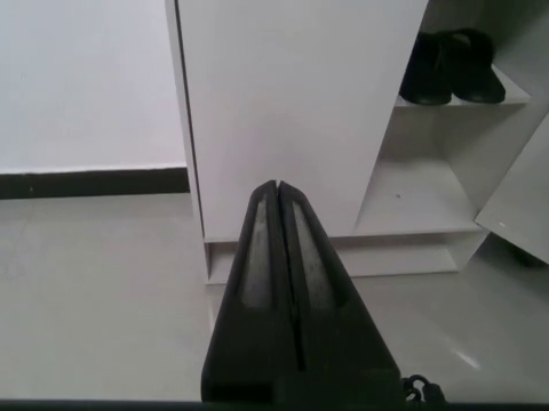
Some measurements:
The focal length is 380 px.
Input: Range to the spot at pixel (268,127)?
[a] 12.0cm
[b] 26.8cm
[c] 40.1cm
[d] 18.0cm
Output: [c]
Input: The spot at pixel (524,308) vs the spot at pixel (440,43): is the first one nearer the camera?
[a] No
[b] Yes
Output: [a]
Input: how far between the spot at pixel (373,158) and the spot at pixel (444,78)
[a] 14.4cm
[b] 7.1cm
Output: [a]
